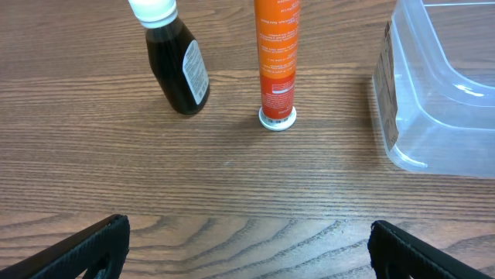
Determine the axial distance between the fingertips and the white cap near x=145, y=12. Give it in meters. 0.117 m
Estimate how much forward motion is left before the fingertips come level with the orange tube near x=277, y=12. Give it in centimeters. 8.4 cm
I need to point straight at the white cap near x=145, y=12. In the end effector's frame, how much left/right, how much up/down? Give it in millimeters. left 69 mm; up 76 mm
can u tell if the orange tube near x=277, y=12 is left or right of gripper right
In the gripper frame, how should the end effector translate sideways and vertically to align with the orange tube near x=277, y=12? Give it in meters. right 0.016 m; up 0.075 m
